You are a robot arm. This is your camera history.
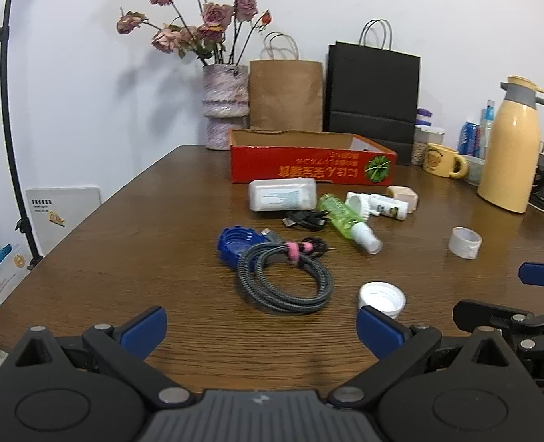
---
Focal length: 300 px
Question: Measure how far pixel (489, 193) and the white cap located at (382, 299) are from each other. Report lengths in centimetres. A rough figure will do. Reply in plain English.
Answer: The straight-line distance between pixel (489, 193) and the white cap located at (382, 299) is 54 centimeters.

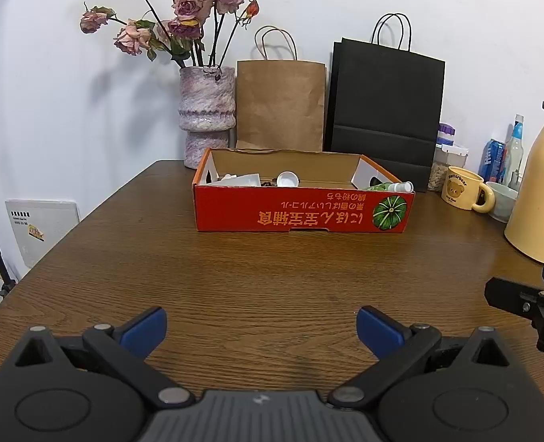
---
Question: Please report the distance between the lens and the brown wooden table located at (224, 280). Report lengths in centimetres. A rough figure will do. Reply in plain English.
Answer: From where the picture was taken, the brown wooden table located at (224, 280) is about 32 centimeters away.

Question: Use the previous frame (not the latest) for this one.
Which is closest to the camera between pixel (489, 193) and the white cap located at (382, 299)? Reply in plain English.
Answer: Looking at pixel (489, 193) and the white cap located at (382, 299), what sits nearer the lens is the white cap located at (382, 299).

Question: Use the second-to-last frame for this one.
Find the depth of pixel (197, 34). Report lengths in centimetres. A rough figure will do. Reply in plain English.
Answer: The distance from the camera to pixel (197, 34) is 67 centimeters.

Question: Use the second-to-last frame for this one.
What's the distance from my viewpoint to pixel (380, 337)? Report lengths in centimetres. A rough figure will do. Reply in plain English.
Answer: Pixel (380, 337) appears at a camera distance of 11 centimeters.

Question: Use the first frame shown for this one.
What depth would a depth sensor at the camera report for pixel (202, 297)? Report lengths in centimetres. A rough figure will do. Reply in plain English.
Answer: Pixel (202, 297) sits 26 centimeters from the camera.

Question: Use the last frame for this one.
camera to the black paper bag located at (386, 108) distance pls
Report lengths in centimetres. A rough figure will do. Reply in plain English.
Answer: The estimated depth of the black paper bag located at (386, 108) from the camera is 60 centimeters.

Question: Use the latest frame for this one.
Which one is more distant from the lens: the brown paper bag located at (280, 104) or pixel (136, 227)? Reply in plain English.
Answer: Comparing how far the brown paper bag located at (280, 104) and pixel (136, 227) are from the camera, the farther is the brown paper bag located at (280, 104).

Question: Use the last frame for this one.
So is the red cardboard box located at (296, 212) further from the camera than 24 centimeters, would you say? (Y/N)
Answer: Y

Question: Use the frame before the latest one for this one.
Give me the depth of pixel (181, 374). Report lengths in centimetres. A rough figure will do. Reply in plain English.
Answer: The distance between the lens and pixel (181, 374) is 18 centimeters.

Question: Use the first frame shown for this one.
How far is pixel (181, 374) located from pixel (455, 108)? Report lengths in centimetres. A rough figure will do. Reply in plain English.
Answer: In the real scene, pixel (181, 374) and pixel (455, 108) are separated by 108 centimeters, point to point.

